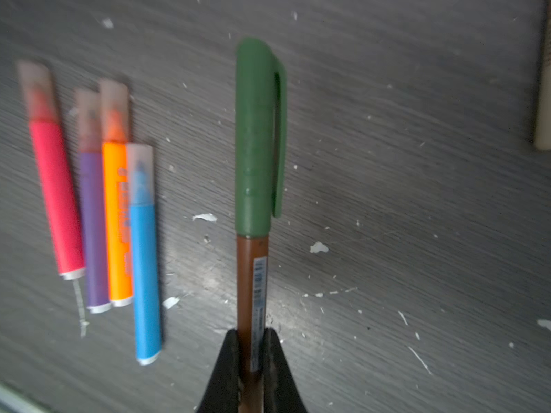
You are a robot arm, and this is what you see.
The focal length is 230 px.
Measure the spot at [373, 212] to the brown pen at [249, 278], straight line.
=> Around 9.8 cm, point to point.
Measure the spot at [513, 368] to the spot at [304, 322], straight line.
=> Around 12.3 cm, point to point.
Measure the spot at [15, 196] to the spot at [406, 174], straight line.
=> Around 26.5 cm, point to point.
